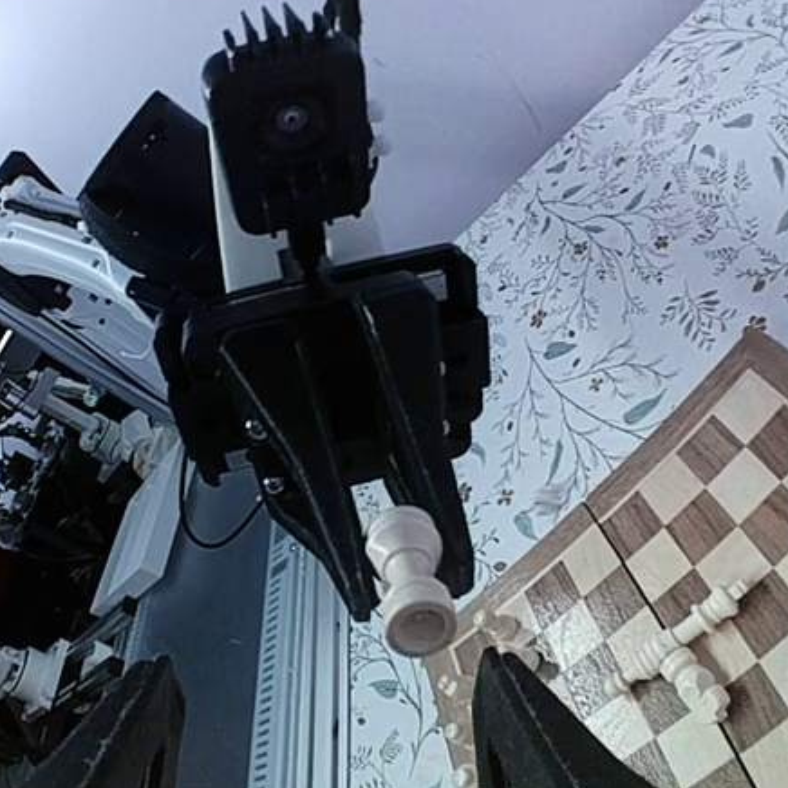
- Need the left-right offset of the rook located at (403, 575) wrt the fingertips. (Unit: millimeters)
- right 15 millimeters
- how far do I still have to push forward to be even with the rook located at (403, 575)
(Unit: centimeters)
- 2.0 centimeters
